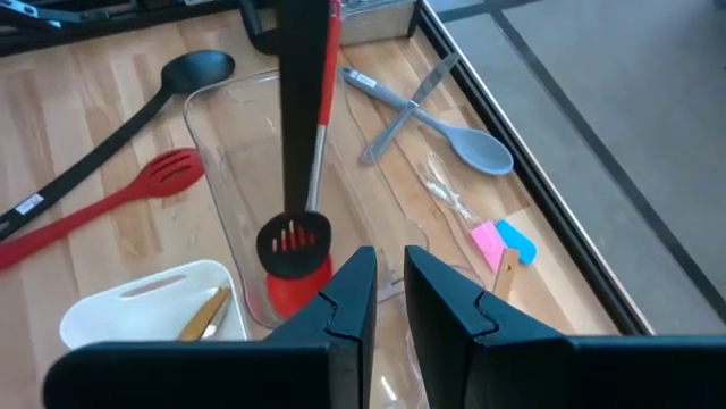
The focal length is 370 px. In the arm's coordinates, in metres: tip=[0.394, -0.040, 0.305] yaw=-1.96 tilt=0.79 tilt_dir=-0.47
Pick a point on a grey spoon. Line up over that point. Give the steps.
Grey spoon: at (455, 134)
Going straight down, the gripper lands at: (349, 342)
Offset right in the picture: about 0.138 m
Offset up in the picture: about 0.261 m
Picture right, in the arm's axes = (cos(yaw), sin(yaw)) = (cos(-1.96), sin(-1.96)) = (-0.379, -0.925)
Picture up, in the arm's axes = (-sin(yaw), cos(yaw)) = (0.925, -0.379)
Move = offset right * picture right + offset up * picture up = 0.138 * (-0.379, -0.925) + 0.261 * (0.925, -0.379) = (0.189, -0.227) m
New position = tip + move = (0.394, -0.040) + (0.189, -0.227) = (0.583, -0.267) m
Length of the move = sqrt(0.189^2 + (-0.227)^2) = 0.295 m
Lined up before the move (within 0.02 m)? 0.295 >= 0.02, so no
